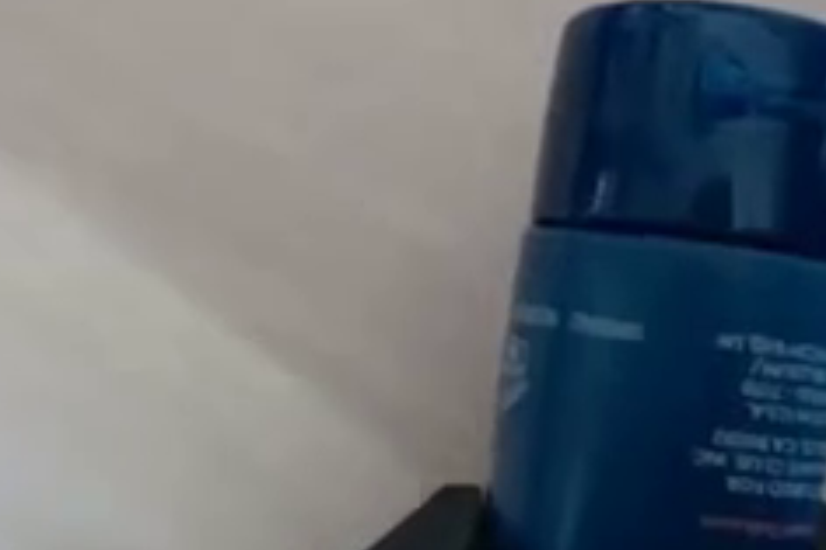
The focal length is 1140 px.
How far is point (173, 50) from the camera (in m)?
0.118
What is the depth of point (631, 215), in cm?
8.7
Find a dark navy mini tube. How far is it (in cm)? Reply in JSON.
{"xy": [684, 317], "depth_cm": 8.5}
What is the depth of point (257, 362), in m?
0.115
